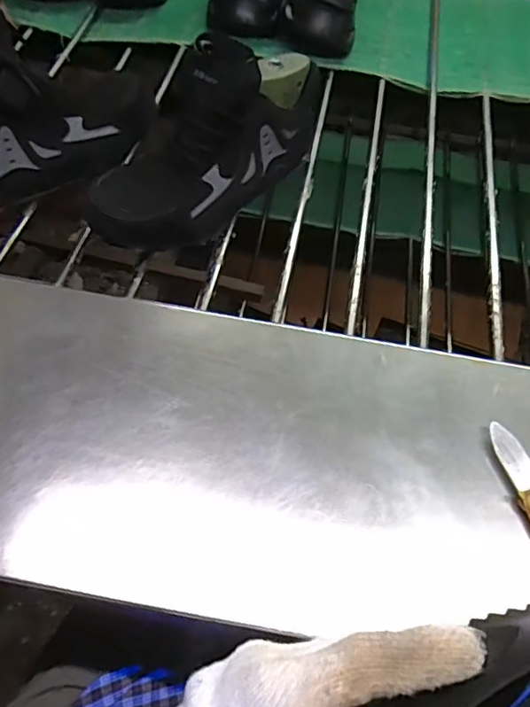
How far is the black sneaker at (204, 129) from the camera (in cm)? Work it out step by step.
Edge pixels: (278, 60), (145, 249)
Physical span parallel to the image plane ≈ 22.5 cm
Apparent span = √((278 - 145)² + (249 - 60)²) = 231 px
Focal length ≈ 540 px
Distance = focal length × physical span / apparent span = 540 × 22.5 / 231 = 52.6 cm
